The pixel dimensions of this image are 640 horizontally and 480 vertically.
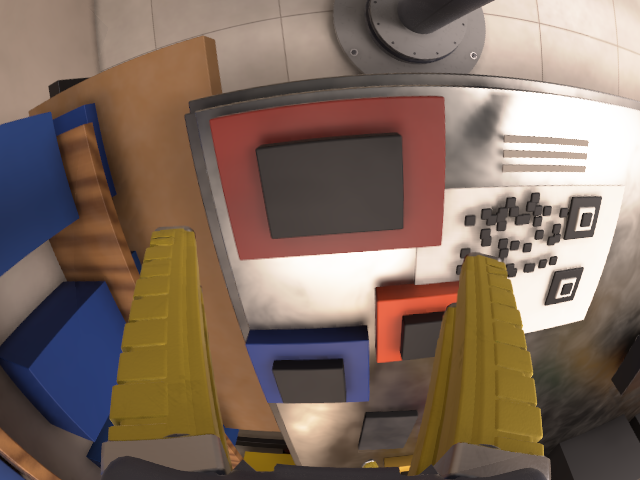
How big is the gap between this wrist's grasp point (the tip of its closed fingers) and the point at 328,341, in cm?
23.0

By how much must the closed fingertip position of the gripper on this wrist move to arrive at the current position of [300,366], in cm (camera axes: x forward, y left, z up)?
(20.9, 2.8, -13.3)

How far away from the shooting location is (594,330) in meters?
0.375

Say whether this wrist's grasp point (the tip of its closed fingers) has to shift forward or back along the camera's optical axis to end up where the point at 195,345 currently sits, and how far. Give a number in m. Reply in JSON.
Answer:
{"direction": "back", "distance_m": 0.072}

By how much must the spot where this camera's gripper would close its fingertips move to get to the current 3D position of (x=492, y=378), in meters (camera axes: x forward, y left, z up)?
(-0.077, -0.042, -0.018)

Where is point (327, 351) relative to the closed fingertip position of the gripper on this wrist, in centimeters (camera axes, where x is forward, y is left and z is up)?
(21.2, -0.5, -11.4)

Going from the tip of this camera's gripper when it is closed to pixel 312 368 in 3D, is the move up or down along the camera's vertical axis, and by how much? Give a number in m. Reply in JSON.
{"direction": "down", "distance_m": 0.134}

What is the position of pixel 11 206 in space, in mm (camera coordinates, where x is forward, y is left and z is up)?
(265, 401, 44)

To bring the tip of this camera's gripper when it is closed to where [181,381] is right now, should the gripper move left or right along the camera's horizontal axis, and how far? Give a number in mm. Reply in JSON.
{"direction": "left", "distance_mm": 36}

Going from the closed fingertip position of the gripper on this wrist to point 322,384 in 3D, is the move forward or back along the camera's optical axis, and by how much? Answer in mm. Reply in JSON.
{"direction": "forward", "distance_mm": 216}

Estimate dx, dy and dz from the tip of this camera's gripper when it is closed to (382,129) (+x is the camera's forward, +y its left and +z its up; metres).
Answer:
(0.096, -0.047, 0.109)

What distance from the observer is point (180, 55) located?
0.391 meters

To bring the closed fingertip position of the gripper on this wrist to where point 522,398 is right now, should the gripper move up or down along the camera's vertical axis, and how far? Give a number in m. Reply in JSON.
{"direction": "down", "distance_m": 0.022}

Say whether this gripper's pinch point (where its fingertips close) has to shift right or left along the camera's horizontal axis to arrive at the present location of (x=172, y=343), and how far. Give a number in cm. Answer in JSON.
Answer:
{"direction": "left", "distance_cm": 4.2}

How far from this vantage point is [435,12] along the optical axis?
55.3 centimetres

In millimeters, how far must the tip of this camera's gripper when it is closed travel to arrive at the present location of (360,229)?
125

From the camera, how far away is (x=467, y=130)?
262 mm

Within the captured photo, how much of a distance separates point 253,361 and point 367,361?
0.144 m

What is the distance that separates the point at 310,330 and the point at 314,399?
0.100 meters

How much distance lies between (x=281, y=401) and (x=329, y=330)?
0.149 metres
